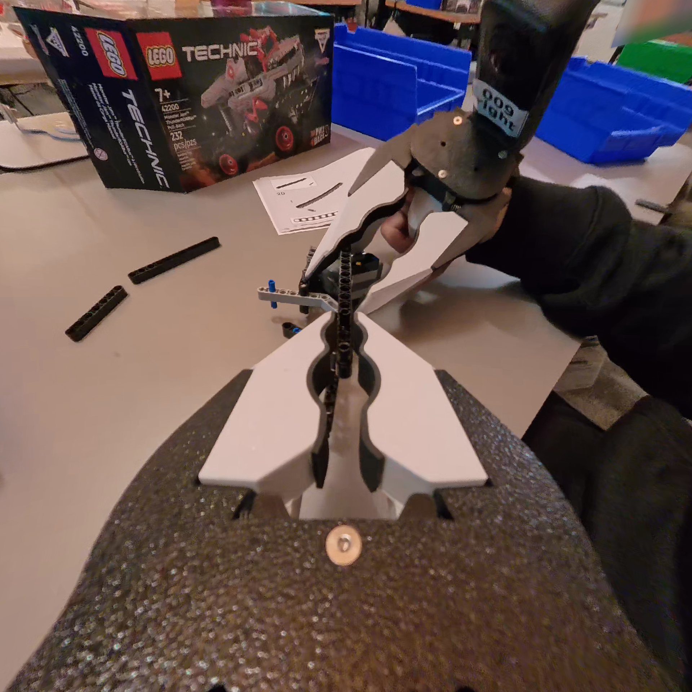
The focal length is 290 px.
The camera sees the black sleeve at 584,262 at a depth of 241 mm.
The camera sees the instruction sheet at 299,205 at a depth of 353 mm.
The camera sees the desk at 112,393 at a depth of 193 mm.
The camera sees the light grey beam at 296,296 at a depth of 215 mm.
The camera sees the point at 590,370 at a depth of 795 mm.
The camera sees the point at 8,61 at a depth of 272 mm.
